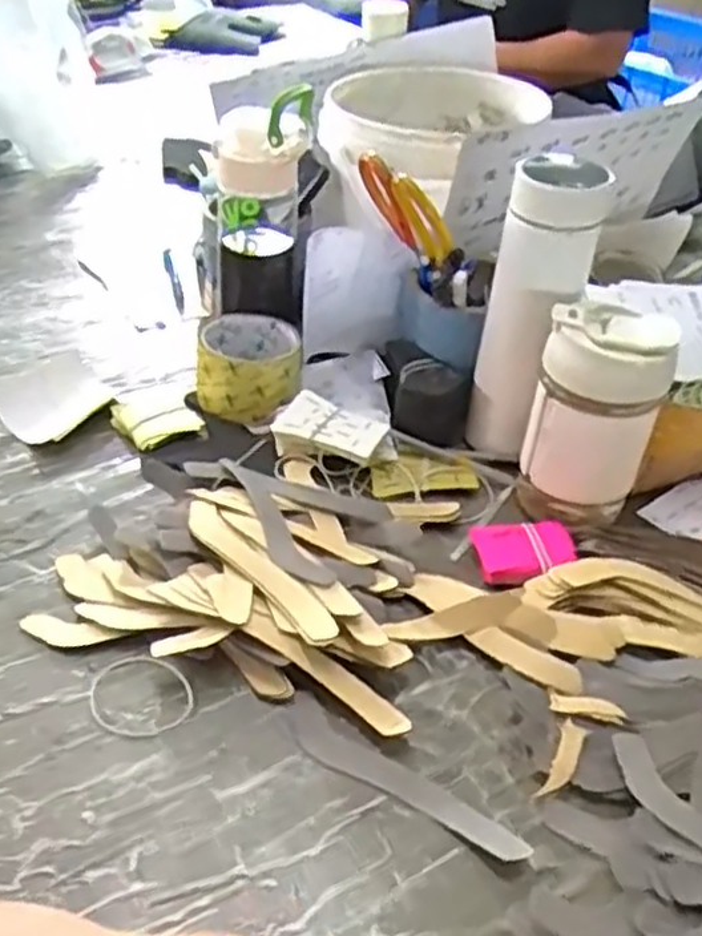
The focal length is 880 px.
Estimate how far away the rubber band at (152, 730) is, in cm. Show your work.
Edges: (86, 697), (196, 697)
Physical size ≈ 6.5 cm
Size in the image = 196 − 86 = 110 px
Distance = focal length × physical size / size in the image = 880 × 6.5 / 110 = 52.0 cm
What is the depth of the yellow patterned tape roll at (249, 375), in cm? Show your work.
Edges: (249, 314), (249, 425)
Physical size ≈ 9.6 cm
Size in the image = 425 − 314 = 111 px
Distance = focal length × physical size / size in the image = 880 × 9.6 / 111 = 76.1 cm
